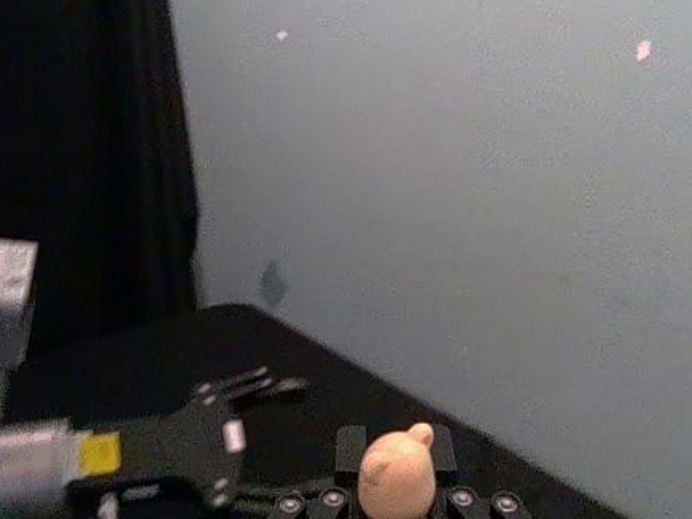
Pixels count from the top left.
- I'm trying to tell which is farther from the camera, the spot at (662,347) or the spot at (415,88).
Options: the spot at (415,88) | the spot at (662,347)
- the spot at (415,88)
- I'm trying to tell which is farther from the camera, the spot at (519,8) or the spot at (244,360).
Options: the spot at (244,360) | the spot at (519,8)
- the spot at (244,360)
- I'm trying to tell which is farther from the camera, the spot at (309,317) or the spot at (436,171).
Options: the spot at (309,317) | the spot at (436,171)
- the spot at (309,317)
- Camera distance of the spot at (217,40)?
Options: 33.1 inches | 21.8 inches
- 33.1 inches
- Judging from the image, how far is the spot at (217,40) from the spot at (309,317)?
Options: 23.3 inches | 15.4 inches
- 15.4 inches
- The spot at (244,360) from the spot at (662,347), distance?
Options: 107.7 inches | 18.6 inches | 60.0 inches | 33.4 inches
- 18.6 inches
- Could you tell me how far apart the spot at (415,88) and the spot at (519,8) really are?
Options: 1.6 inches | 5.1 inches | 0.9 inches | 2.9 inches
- 5.1 inches
